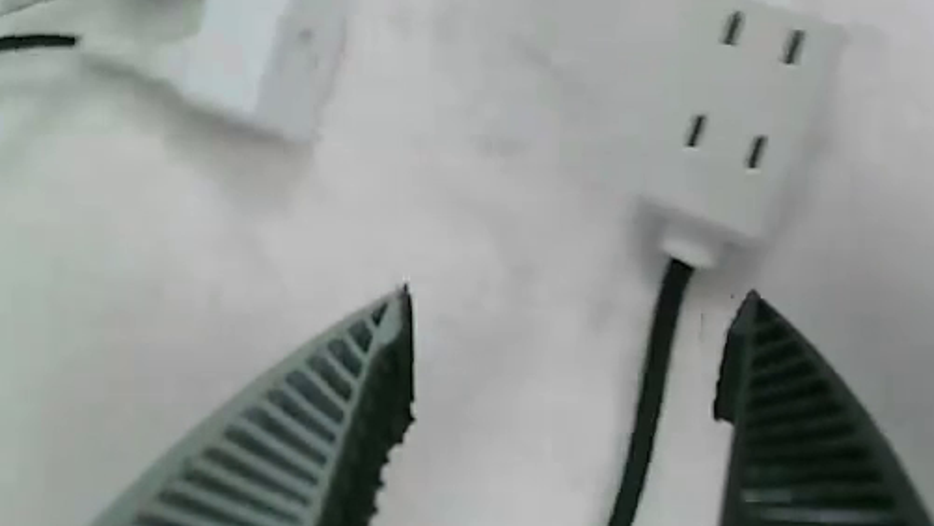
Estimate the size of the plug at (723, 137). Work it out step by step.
Actual span ≈ 5.2 cm
Edges: (681, 257), (773, 1)
Apparent span = sqrt((773 - 681)^2 + (257 - 1)^2) = 272 px
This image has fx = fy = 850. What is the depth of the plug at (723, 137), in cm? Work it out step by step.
Distance = focal length * actual span / apparent span = 850 * 5.2 / 272 = 16.2 cm
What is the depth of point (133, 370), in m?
0.197
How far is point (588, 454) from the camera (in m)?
0.170
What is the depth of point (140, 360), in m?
0.197
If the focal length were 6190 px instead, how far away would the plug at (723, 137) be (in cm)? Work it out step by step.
Distance = focal length * actual span / apparent span = 6190 * 5.2 / 272 = 118.3 cm
